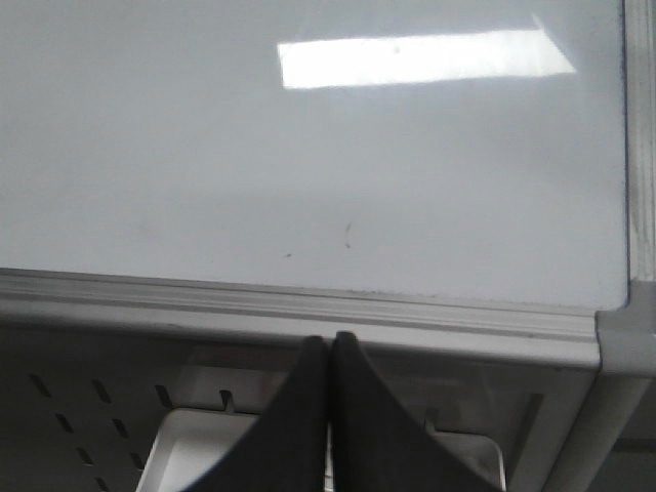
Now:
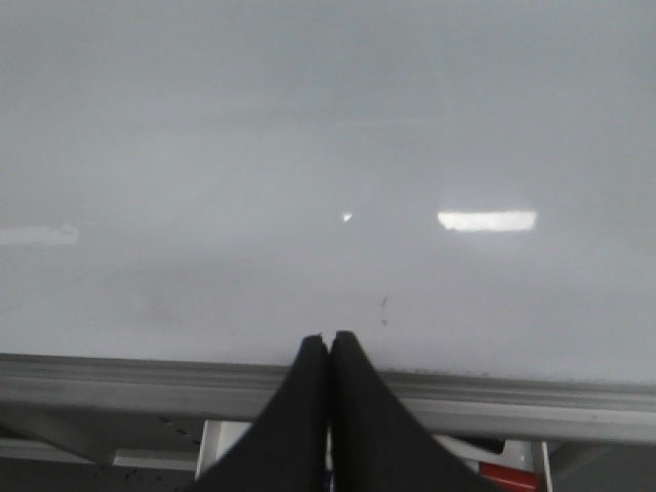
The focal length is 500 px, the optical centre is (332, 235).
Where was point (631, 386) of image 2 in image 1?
[563, 310]
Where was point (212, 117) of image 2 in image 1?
[219, 72]
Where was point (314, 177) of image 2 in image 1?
[297, 123]
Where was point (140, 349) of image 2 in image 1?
[119, 266]
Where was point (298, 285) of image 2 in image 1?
[274, 213]
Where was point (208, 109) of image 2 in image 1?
[216, 66]
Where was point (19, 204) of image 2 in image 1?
[38, 133]
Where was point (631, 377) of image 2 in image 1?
[562, 302]
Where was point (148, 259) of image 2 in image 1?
[142, 186]
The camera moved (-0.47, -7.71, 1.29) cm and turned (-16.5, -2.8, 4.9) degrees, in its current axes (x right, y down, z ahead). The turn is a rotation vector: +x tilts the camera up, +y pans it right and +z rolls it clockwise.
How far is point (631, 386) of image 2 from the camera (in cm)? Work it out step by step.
In image 1: (563, 310)
Lens distortion: small
With the camera's turn undone = (563, 310) rotated by (16.5, 2.8, -4.9) degrees = (594, 143)
Parallax in y = 143 - 386 = -243 px
Pixels from centre = 143 - 235 = -92 px
Depth = (focal length * move down - pixels from centre * move ahead) / parallax = (500 * (-7.71) - (-92) * 1.29) / (-243) = (-3855 - (-118.68)) / (-243) = -3736.32 / (-243) = 15.4 cm
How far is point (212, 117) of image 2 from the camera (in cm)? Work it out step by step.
In image 1: (219, 72)
Lens distortion: small
With the camera's turn undone = (219, 72) rotated by (16.5, 2.8, -4.9) degrees = (208, -94)
Parallax in y = -94 - 117 = -211 px
Pixels from centre = -94 - 235 = -329 px
Depth = (focal length * move down - pixels from centre * move ahead) / parallax = (500 * (-7.71) - (-329) * 1.29) / (-211) = (-3855 - (-424.41)) / (-211) = -3430.59 / (-211) = 16.3 cm
